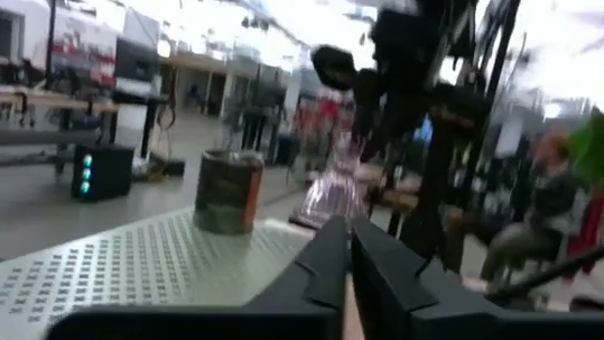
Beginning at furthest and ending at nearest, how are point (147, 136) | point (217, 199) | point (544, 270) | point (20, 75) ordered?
1. point (147, 136)
2. point (20, 75)
3. point (544, 270)
4. point (217, 199)

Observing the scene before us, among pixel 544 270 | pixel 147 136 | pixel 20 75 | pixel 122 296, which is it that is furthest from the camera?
pixel 147 136

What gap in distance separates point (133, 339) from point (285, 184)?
16.056ft

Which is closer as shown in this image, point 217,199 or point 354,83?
point 354,83

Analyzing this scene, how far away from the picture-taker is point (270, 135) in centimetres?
514.5

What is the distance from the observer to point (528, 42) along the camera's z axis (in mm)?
3904

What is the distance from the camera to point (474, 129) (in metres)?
0.351

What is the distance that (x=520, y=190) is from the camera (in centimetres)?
165.1

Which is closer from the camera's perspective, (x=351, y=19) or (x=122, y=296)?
(x=122, y=296)

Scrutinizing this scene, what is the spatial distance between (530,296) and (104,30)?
4.255 metres

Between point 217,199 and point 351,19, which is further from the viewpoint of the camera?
point 351,19

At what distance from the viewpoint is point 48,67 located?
3.348m

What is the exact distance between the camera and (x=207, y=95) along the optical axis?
508.5 cm

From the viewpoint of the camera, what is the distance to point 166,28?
483.3cm

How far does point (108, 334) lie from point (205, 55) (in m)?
5.401

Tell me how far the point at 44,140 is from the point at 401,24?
12.235 feet

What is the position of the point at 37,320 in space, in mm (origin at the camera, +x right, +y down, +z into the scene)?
(-174, 99, 242)

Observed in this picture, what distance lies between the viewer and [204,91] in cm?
509.3

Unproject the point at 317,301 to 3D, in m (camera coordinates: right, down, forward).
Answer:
(0.003, 0.022, 0.060)

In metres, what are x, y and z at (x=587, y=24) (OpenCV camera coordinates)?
(3.039, -1.551, 3.730)

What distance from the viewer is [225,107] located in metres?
5.116

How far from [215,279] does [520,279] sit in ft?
1.931

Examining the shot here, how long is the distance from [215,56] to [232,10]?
0.653 metres
